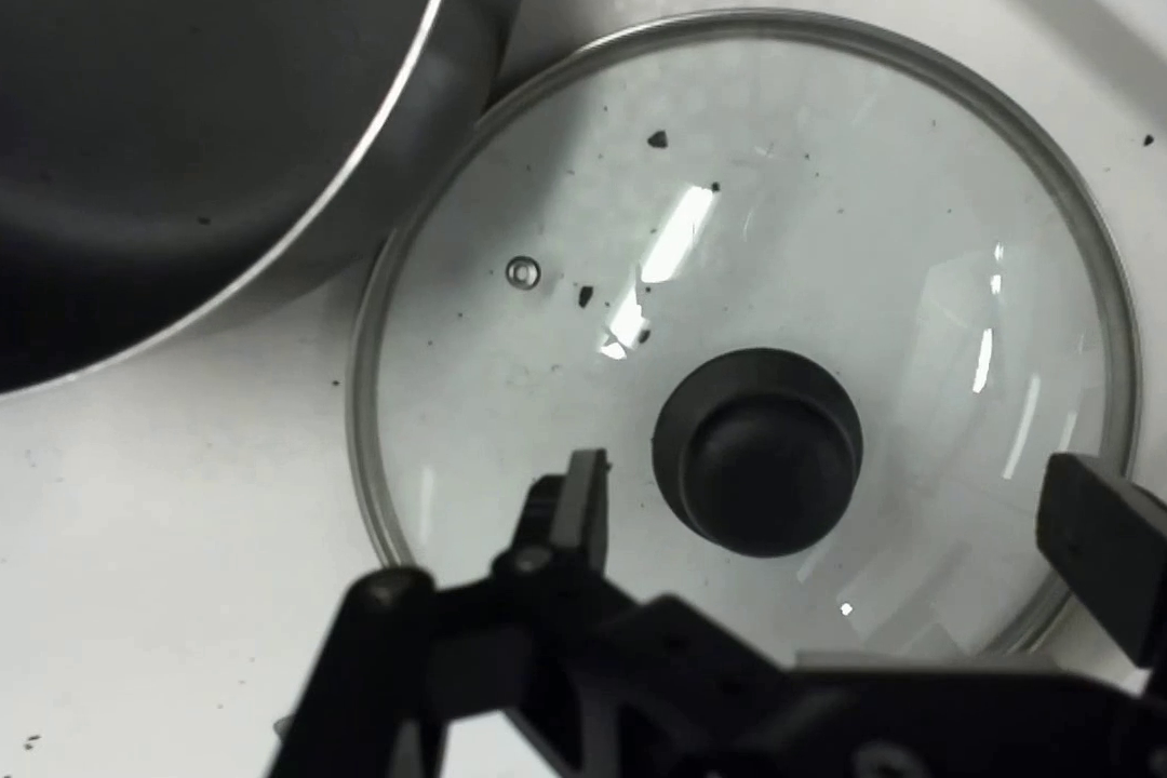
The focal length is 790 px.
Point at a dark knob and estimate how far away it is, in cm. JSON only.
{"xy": [759, 428], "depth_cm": 20.8}
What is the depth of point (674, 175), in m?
0.249
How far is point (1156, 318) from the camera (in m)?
0.255
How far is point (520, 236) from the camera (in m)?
0.253
